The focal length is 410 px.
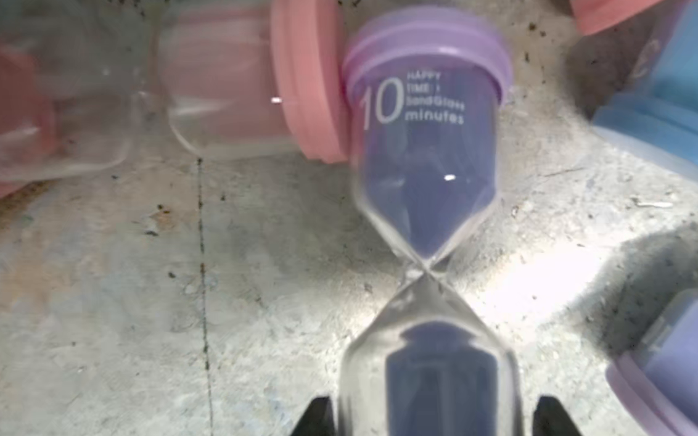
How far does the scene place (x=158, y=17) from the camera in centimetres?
13.5

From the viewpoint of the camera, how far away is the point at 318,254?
0.491 ft

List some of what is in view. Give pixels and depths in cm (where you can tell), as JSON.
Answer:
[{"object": "pink hourglass", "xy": [242, 80], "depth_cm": 10.5}, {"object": "purple hourglass", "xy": [425, 158]}]

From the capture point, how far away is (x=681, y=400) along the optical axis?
110 mm

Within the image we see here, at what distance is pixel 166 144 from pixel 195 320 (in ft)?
0.19

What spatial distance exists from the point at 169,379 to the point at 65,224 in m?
0.06

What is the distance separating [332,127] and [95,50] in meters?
0.09

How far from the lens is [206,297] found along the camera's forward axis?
0.16 meters

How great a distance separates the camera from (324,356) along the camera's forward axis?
160 millimetres

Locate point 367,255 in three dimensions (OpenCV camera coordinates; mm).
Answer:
(8, 12, 145)

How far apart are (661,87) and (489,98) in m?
0.04

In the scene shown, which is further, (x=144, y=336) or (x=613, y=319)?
(x=144, y=336)

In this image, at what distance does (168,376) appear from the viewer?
173 millimetres

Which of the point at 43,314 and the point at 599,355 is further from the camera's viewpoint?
the point at 43,314

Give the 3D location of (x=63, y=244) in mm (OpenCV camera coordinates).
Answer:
(-94, 7, 163)

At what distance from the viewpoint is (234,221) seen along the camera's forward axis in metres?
0.15

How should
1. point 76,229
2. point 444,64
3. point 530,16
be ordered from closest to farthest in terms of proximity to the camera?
point 444,64 < point 530,16 < point 76,229

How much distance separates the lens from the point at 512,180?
0.424 feet
